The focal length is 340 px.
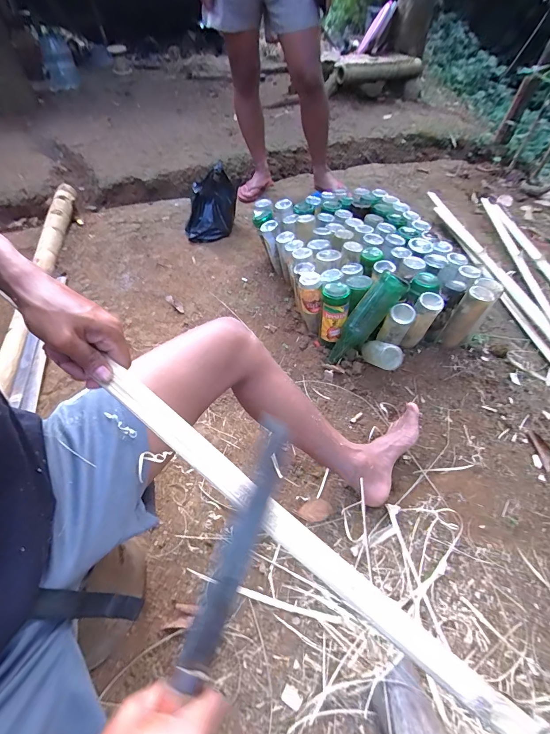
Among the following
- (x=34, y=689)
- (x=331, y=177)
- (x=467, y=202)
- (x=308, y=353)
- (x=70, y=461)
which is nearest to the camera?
(x=34, y=689)

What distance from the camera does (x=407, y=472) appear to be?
745mm

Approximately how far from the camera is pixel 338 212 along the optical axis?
112.1 centimetres

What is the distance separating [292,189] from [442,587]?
1.937 m

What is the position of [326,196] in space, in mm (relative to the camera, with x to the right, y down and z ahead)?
(182, -608, 1198)

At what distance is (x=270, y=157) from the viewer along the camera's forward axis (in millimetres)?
2231

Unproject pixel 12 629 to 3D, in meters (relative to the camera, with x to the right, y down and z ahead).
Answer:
(-0.222, 0.221, 0.283)

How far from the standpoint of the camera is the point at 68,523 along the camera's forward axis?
1.199 feet

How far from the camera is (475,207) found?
151.6 centimetres

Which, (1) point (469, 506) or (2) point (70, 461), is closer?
(2) point (70, 461)

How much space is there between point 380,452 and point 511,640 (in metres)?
0.362

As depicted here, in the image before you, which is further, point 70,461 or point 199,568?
point 199,568

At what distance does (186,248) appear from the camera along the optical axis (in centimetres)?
142.0

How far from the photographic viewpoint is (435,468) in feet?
2.453

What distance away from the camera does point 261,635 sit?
0.585 m

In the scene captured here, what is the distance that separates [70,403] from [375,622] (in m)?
0.443

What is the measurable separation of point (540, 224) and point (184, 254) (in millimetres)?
1503

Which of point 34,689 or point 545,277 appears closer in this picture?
point 34,689

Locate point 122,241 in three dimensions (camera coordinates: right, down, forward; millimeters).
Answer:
(-652, -535, 1430)

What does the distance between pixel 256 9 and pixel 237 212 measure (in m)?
0.754

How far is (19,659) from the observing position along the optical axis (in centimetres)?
30.1

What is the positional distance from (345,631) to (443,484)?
1.145ft

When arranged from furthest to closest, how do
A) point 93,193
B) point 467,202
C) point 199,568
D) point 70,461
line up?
point 93,193 > point 467,202 > point 199,568 > point 70,461
